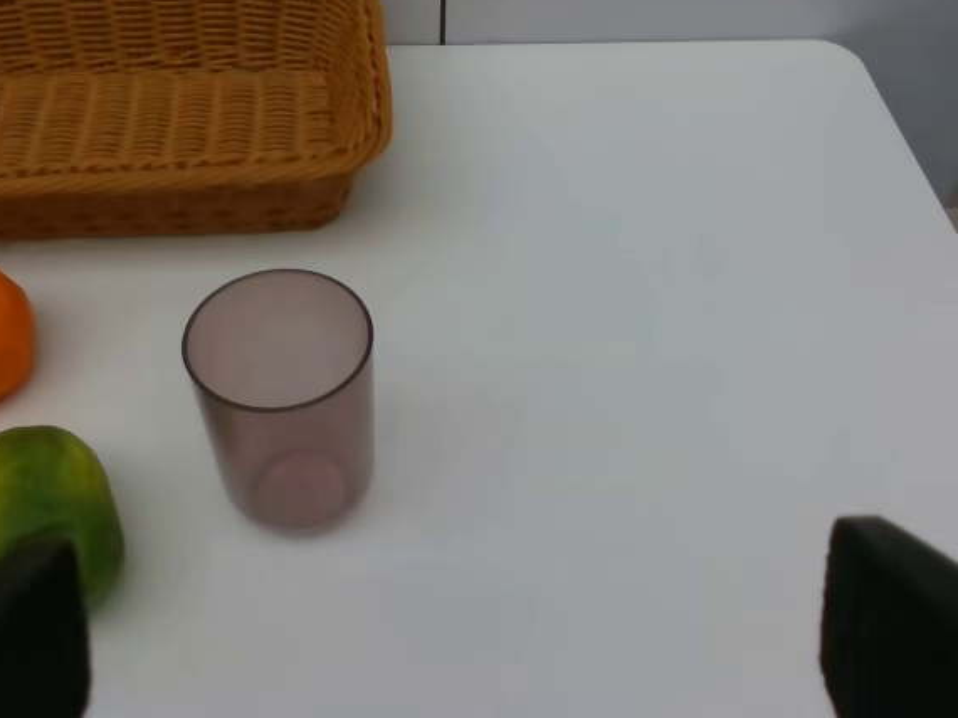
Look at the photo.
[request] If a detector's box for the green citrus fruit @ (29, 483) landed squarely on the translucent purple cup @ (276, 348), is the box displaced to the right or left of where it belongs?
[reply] right
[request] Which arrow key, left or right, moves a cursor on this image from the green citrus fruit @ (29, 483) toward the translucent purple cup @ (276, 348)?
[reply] right
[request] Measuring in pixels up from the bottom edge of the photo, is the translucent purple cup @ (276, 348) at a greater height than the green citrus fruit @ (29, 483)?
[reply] yes
